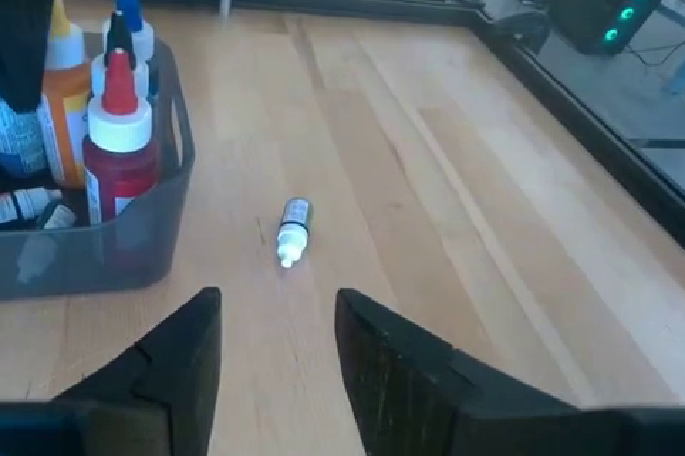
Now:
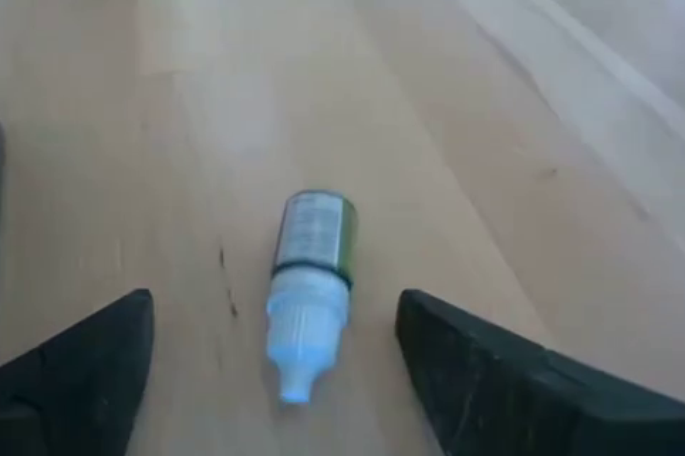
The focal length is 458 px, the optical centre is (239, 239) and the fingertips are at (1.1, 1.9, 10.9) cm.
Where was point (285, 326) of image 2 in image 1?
[284, 243]
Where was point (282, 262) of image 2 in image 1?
[285, 222]
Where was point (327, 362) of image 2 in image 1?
[297, 258]
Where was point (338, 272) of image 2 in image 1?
[304, 226]
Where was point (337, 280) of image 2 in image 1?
[304, 229]
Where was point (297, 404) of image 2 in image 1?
[287, 270]
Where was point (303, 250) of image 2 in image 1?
[293, 218]
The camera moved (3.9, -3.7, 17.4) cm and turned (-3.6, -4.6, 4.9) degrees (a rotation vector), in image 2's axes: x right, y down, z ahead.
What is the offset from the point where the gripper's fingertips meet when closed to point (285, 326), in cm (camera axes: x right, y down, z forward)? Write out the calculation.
Match in image 1: (284, 243)
Lens distortion: small
Corrected for the turn = (284, 243) rotated by (3.6, 4.6, -4.9) degrees = (321, 209)
Parallax in y = 209 - 326 = -117 px
Pixels from centre = 209 - 239 = -30 px
Depth = (focal length * move down - pixels from centre * move ahead) / parallax = (458 * (-3.7) - (-30) * 17.4) / (-117) = (-1694.6 - (-522)) / (-117) = -1172.6 / (-117) = 10.0 cm
Right of the camera = (x - centre x) * depth / focal length = (285 - 239) * 10.0 / 458 = 1.0 cm
Down from the camera = (y - centre y) * depth / focal length = (326 - 239) * 10.0 / 458 = 1.9 cm
Offset = (right, down, depth) - fingertips = (1.0, 1.9, 10.0) - (1.1, 1.9, 10.9) = (-0.1, 0.0, -0.9) cm
Would closing now pinch that exact spot? yes
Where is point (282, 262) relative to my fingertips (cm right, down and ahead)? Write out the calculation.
Match in image 1: (285, 222)
Lens distortion: small
Corrected for the turn = (285, 222) rotated by (3.6, 4.6, -4.9) degrees = (320, 187)
Parallax in y = 187 - 262 = -75 px
Pixels from centre = 187 - 239 = -52 px
Depth = (focal length * move down - pixels from centre * move ahead) / parallax = (458 * (-3.7) - (-52) * 17.4) / (-75) = (-1694.6 - (-904.8)) / (-75) = -789.8 / (-75) = 10.5 cm
Right of the camera = (x - centre x) * depth / focal length = (282 - 239) * 10.5 / 458 = 1.0 cm
Down from the camera = (y - centre y) * depth / focal length = (262 - 239) * 10.5 / 458 = 0.5 cm
Offset = (right, down, depth) - fingertips = (1.0, 0.5, 10.5) - (1.1, 1.9, 10.9) = (-0.1, -1.4, -0.4) cm
Would closing now pinch that exact spot? maybe
